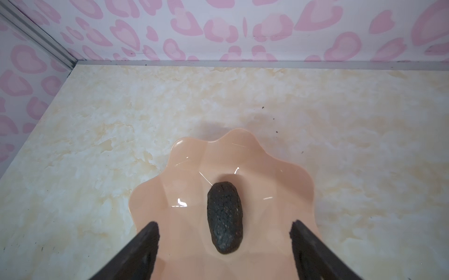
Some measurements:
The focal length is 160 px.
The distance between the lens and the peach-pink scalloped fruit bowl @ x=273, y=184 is 8.7 inches.
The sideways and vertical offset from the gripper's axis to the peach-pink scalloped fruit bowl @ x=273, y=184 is 2.9 inches to the right and 2.5 inches down.
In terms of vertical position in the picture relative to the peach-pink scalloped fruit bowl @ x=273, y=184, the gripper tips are further down.
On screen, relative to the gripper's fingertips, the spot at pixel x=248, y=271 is lower.
